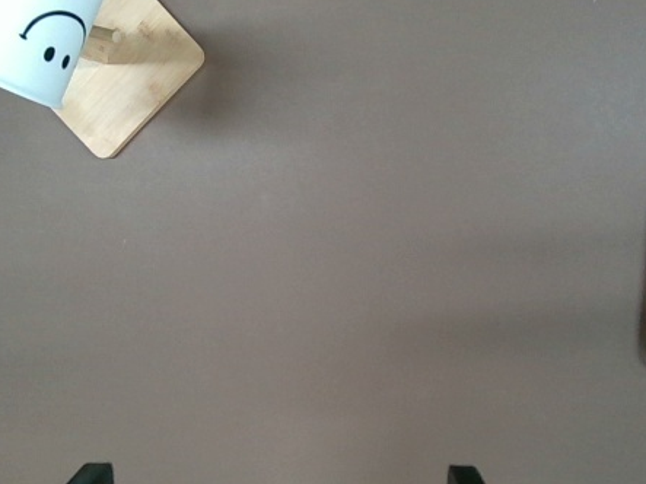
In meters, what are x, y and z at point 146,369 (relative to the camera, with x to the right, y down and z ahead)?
(-0.204, 0.148, 0.643)

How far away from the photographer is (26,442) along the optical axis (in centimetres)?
66.2

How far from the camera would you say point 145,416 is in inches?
25.55

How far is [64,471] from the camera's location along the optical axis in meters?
0.66

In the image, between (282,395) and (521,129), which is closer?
(521,129)

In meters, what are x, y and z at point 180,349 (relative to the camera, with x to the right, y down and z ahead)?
(-0.163, 0.123, 0.638)

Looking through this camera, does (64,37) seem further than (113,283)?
No

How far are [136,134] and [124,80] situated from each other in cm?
5.6

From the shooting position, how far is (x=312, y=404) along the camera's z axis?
2.083 ft

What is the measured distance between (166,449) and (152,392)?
72 millimetres

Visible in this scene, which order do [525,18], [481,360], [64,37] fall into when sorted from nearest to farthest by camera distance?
[64,37], [525,18], [481,360]

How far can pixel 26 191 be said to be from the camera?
63.0 cm

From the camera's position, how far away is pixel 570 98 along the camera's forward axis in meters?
0.58

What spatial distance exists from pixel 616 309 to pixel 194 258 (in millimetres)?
461

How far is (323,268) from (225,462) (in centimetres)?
26.0

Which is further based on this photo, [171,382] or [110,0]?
[171,382]

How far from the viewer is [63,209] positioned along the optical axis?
63.0 centimetres

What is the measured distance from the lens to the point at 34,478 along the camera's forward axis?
0.67 metres

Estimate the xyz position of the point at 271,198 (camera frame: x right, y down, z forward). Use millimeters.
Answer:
(-55, -46, 614)

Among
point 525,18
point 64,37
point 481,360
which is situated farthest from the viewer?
point 481,360

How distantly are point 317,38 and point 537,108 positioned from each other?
0.775ft

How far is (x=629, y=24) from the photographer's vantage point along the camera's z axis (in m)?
0.57

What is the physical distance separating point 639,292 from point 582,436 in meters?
0.17
